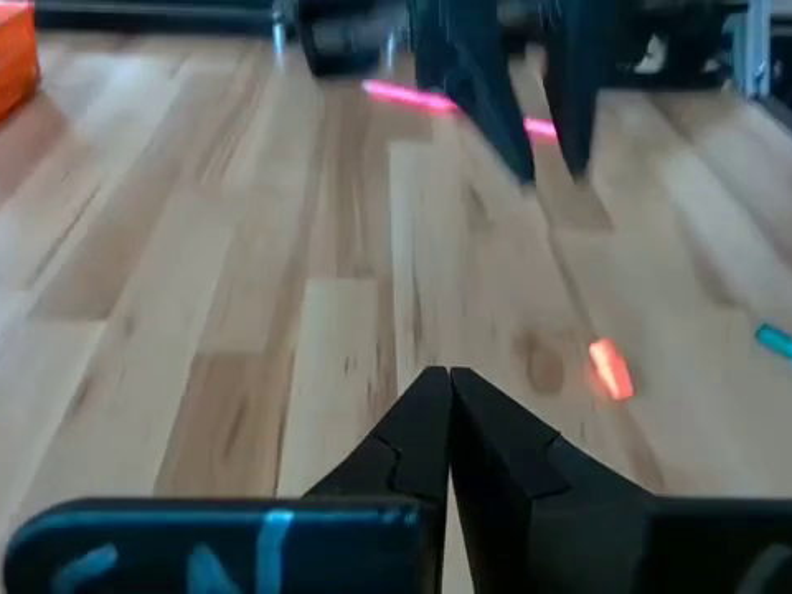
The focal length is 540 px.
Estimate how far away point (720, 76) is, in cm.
48.5
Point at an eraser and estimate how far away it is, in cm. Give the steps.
Position in the image: (609, 370)
Opposite edges: (597, 341), (626, 398)
Span in the image = √((626 - 597)² + (398 - 341)²) = 64 px
Actual span ≈ 2.8 cm
Distance from the camera = focal length · actual span / span in the image = 540 · 2.8 / 64 = 23.6 cm
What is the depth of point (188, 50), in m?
0.486
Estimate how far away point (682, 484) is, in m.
0.202
